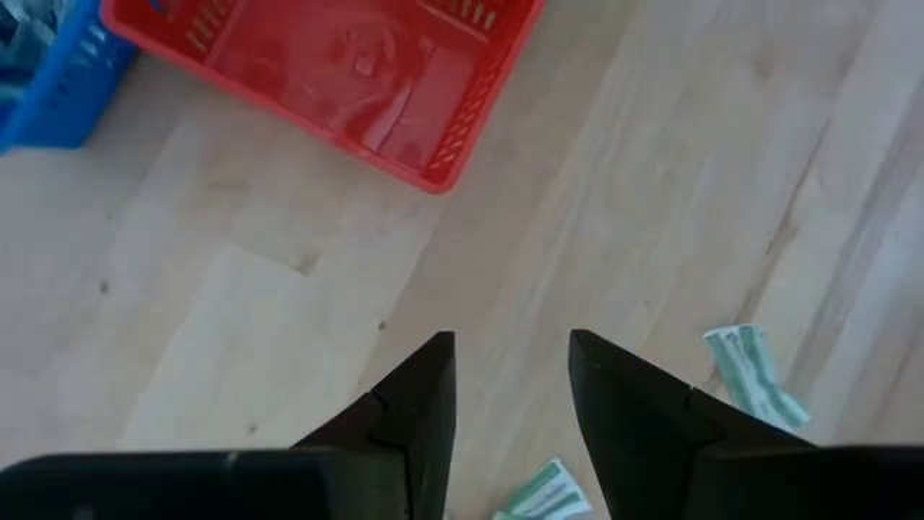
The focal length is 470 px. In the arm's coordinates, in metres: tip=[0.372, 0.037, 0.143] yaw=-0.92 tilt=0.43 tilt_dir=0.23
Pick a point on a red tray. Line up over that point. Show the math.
Red tray: at (383, 71)
Spot straight below the gripper: (435, 310)
Offset right in the picture ~ -0.029 m
Offset up in the picture ~ 0.127 m
Picture right, in the arm's axes = (cos(yaw), sin(yaw)) = (cos(-0.92), sin(-0.92)) = (0.606, -0.796)
Picture up, in the arm's axes = (-sin(yaw), cos(yaw)) = (0.796, 0.606)
Move = offset right * picture right + offset up * picture up = -0.029 * (0.606, -0.796) + 0.127 * (0.796, 0.606) = (0.084, 0.100) m
Target = tip + move = (0.372, 0.037) + (0.084, 0.100) = (0.456, 0.137) m
Length of the move = sqrt(0.084**2 + 0.100**2) = 0.131 m
Lined up already (within 0.02 m)? 0.131 >= 0.02, so no
